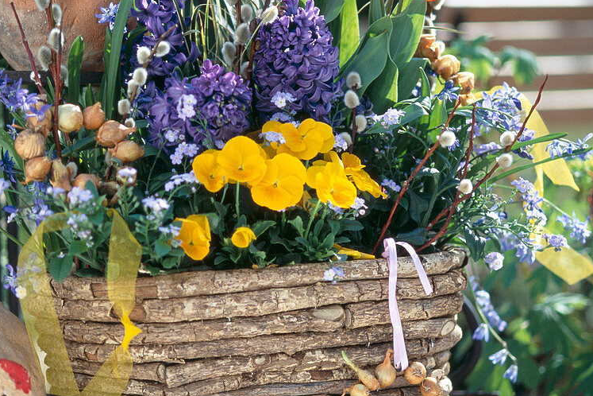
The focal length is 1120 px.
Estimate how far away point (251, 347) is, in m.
0.986
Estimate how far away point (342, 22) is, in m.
1.084
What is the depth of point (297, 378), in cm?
100.1
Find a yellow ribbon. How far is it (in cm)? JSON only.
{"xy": [51, 329], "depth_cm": 100.4}
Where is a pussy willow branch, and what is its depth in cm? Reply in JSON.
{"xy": [483, 178], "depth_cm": 104.6}
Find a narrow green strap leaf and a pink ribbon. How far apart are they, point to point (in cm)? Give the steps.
Narrow green strap leaf: at (116, 52), depth ≈ 99.4 cm
Pink ribbon: at (394, 303), depth ≈ 100.4 cm
Gap across the image ≈ 33.4 cm
Depth gap = 100.4 - 99.4 = 1.0 cm
Straight-line distance = sqrt(gap across the image^2 + depth gap^2) = sqrt(33.4^2 + 1.0^2) = 33.4 cm
